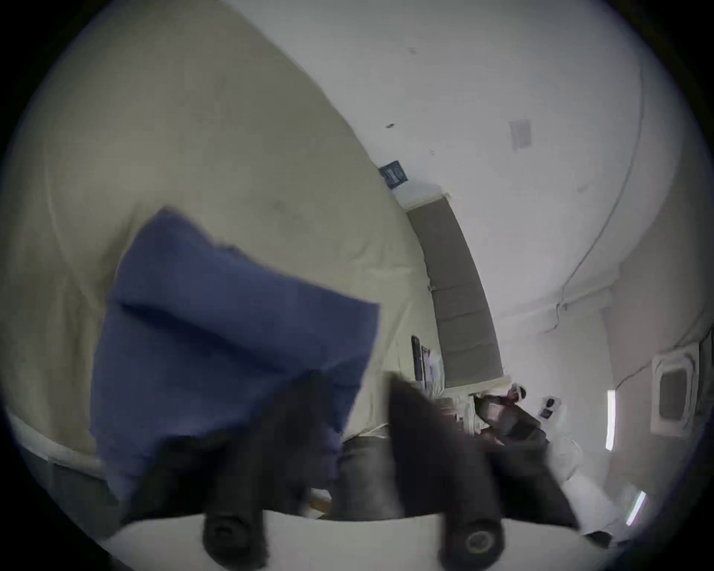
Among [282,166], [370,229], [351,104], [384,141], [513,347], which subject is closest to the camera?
[282,166]

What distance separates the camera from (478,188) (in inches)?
49.73

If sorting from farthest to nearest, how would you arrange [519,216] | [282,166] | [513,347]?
1. [513,347]
2. [519,216]
3. [282,166]

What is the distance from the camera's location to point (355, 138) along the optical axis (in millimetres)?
850

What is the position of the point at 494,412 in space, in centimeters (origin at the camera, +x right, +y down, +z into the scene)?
(17.5, 16.2, 20.1)

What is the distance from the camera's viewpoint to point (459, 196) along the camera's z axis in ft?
4.392

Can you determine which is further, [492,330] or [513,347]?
[513,347]

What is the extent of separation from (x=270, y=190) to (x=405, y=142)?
108.1 centimetres

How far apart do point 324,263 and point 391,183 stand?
3.788 feet

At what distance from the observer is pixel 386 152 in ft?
3.439

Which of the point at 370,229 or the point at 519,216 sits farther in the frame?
the point at 519,216

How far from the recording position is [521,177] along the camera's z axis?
111.7 cm

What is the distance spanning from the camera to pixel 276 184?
259mm

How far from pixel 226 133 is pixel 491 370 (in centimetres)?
112.0

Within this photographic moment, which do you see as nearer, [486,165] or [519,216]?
[486,165]

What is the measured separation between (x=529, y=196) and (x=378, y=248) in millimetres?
1671

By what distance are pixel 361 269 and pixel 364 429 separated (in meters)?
0.306

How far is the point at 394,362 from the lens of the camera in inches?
18.82

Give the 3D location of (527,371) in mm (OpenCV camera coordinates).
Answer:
(4036, 2023, 3666)

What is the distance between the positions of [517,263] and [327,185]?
9.142 ft

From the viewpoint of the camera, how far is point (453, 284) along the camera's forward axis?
1.014 metres

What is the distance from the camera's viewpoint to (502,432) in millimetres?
189

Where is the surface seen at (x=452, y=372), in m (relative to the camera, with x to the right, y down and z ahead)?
(0.435, 0.394, 0.854)
